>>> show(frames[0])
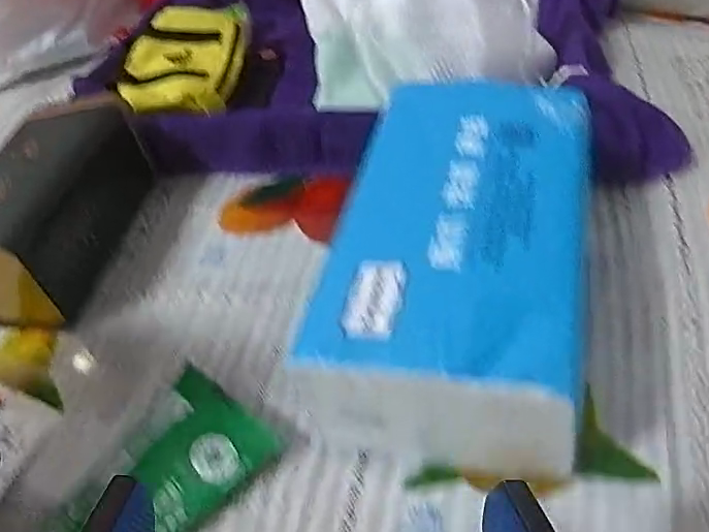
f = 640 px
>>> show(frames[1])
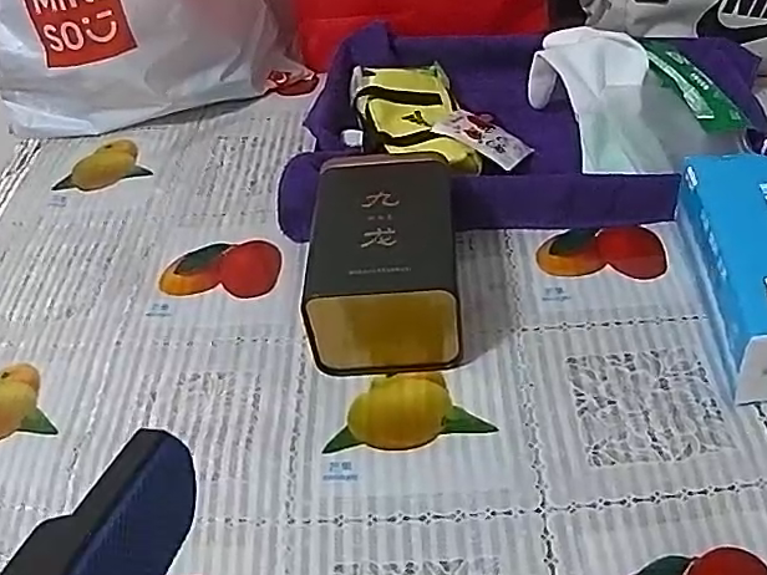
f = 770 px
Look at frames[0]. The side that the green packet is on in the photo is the left.
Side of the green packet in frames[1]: right.
